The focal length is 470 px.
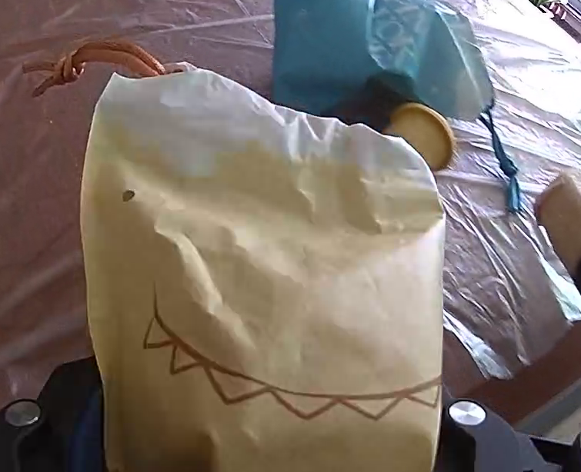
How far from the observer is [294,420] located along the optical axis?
70mm

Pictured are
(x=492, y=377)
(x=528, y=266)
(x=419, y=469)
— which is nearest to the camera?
(x=419, y=469)

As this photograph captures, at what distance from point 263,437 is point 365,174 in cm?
5.9

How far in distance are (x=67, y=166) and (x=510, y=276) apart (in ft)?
0.64

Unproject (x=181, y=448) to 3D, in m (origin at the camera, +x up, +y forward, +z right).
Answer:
(-0.035, 0.071, -0.017)

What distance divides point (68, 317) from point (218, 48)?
171 millimetres

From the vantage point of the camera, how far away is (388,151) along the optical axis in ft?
0.36

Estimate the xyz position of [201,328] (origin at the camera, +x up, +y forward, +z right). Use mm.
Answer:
(-15, 75, -14)

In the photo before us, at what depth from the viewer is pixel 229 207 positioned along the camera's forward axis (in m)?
0.09

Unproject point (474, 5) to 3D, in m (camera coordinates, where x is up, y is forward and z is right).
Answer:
(0.206, 0.372, 0.173)

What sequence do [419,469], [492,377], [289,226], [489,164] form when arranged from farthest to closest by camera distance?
[489,164] > [492,377] > [289,226] > [419,469]

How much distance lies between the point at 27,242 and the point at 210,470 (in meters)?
0.12

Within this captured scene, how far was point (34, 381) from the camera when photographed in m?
0.12

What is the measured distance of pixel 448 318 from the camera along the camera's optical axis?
173 mm

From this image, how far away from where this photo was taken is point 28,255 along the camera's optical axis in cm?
14.9

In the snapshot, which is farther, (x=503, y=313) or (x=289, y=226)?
(x=503, y=313)

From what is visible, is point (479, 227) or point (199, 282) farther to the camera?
point (479, 227)

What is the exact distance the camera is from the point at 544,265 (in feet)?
0.66

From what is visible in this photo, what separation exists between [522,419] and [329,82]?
0.533 ft

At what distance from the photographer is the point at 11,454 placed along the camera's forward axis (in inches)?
2.37

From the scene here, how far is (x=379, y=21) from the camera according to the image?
19.9 cm

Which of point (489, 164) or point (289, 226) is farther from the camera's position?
point (489, 164)

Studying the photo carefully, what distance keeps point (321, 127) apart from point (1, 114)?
0.16 m
